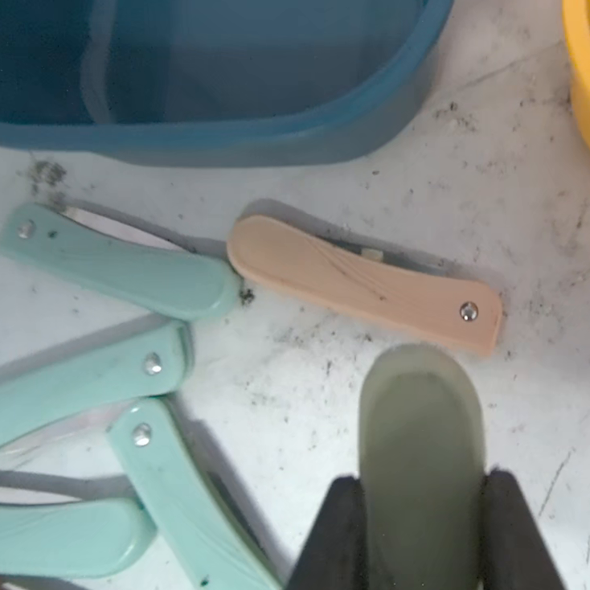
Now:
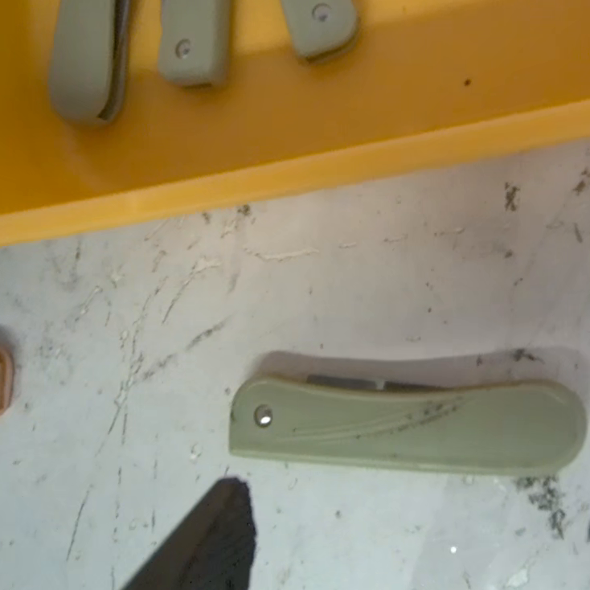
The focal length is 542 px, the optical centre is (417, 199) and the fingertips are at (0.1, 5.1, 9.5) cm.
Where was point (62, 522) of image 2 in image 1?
[537, 476]
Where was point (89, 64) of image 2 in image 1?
out of view
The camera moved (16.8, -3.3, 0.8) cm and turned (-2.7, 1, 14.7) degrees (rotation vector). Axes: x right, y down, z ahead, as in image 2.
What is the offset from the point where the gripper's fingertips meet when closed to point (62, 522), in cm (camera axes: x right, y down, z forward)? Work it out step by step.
In image 1: (537, 476)
Lens distortion: small
Without the rotation = (537, 476) rotated by (2.7, -1, -14.7) degrees = (586, 407)
Shift in x = 586 - 62 = 524 px
Pixels from centre = 586 - 417 = 169 px
Depth = (focal length * move right - pixels from centre * move ahead) / shift = (542 * 16.8 - 169 * 0.8) / 524 = (9105.6 - 135.2) / 524 = 8970.4 / 524 = 17.1 cm
Right of the camera ~ -11.2 cm
Down from the camera ~ 9.5 cm
From the fingertips = (right, down, depth) - fingertips = (-11.2, 9.5, 17.1) - (0.1, 5.1, 9.5) = (-11.3, 4.4, 7.6) cm
Would the fingertips close on that exact spot? no
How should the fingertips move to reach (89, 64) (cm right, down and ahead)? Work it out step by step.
In image 1: out of view, so can't triangulate
Estimated depth ~ 17.7 cm
Right of the camera ~ -10.7 cm
Down from the camera ~ -4.1 cm
From the fingertips = (right, down, depth) - fingertips = (-10.7, -4.1, 17.7) - (0.1, 5.1, 9.5) = (-10.8, -9.2, 8.2) cm
Would the fingertips close on that exact spot? no
